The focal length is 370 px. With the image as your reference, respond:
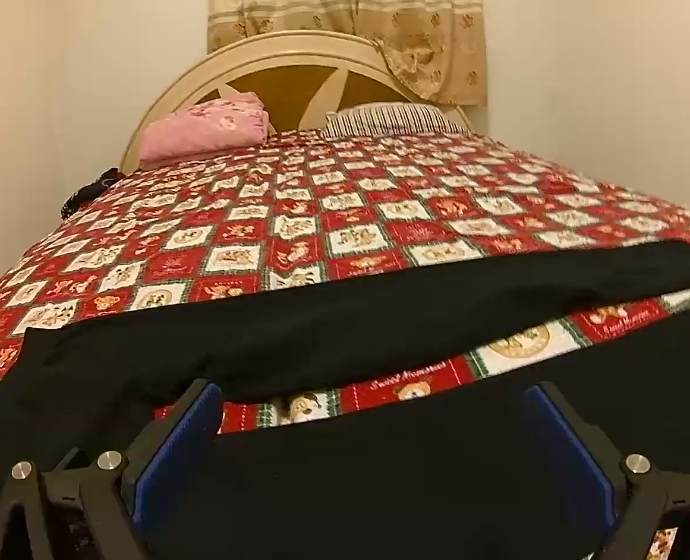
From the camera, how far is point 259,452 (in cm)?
22.0

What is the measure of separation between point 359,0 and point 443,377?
1.968 meters

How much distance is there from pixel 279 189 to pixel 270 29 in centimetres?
131.5

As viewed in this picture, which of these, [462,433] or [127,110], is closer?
[462,433]

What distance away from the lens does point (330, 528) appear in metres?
0.172

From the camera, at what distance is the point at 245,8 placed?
1441mm

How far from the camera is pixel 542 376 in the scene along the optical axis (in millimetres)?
226

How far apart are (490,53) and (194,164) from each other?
64.57 inches

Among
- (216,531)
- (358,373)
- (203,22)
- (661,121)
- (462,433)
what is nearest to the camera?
(216,531)

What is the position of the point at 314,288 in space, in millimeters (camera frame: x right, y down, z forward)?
(-35, 9, 414)

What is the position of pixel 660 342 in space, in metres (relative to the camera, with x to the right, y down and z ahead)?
(0.247, 0.051, 0.206)

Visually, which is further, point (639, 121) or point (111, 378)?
point (639, 121)

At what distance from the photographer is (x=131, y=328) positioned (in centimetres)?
38.1

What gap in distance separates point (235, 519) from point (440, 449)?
13.4cm

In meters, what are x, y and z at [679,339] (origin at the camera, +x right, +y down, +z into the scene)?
(0.265, 0.050, 0.198)

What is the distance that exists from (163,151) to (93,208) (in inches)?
20.25

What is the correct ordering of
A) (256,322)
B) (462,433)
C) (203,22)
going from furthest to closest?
(203,22) > (256,322) > (462,433)

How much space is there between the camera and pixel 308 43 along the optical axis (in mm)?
1558

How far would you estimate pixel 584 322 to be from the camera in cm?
26.5

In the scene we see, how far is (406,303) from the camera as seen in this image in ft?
1.120

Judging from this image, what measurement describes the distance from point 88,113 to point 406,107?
1776 millimetres

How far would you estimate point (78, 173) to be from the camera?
66.67 inches

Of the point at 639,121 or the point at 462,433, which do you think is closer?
the point at 462,433
